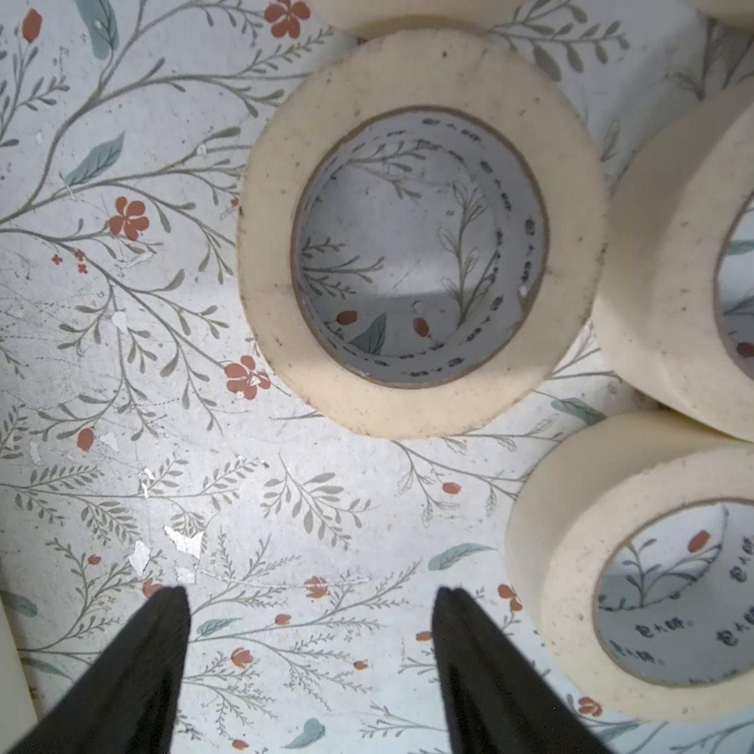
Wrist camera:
> In the left-right direction, how far is the cream-beige masking-tape roll at column 687, row 553 from the fingers?
right by 6.9 inches
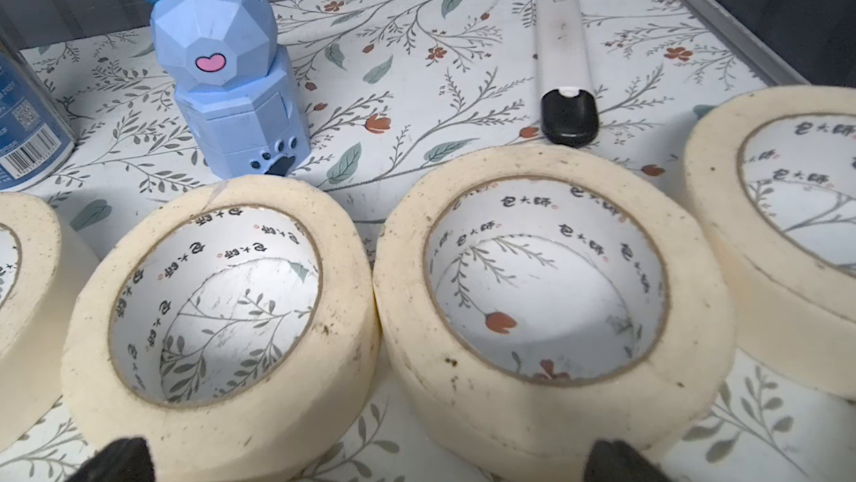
> In the left-right direction, how far is the cream-beige masking-tape roll at column 556, row 312 from the fingers?
right by 2.9 inches
